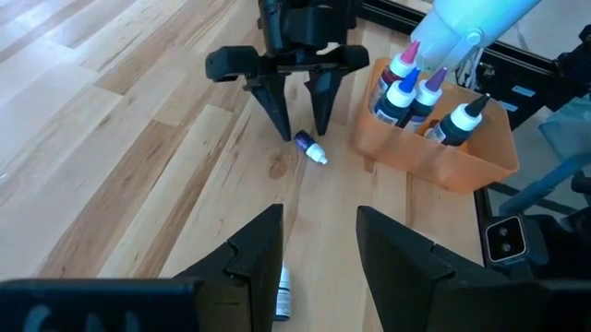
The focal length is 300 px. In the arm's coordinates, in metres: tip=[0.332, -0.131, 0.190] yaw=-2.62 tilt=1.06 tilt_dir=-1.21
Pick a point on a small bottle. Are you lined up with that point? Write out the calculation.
Small bottle: at (307, 143)
Spot straight below the gripper: (249, 327)
Offset right in the picture ≈ 0.042 m
Offset up in the picture ≈ 0.192 m
Picture right, in the arm's axes = (cos(yaw), sin(yaw)) = (cos(-2.62), sin(-2.62)) = (-0.867, -0.498)
Picture up, in the arm's axes = (-sin(yaw), cos(yaw)) = (0.498, -0.867)
Move = offset right × picture right + offset up × picture up = 0.042 × (-0.867, -0.498) + 0.192 × (0.498, -0.867) = (0.059, -0.187) m
Goal = tip + move = (0.332, -0.131) + (0.059, -0.187) = (0.391, -0.318) m
Length of the move = √(0.059² + (-0.187)²) = 0.196 m
Lined up (within 0.02 m)? 0.196 ≥ 0.02, so no
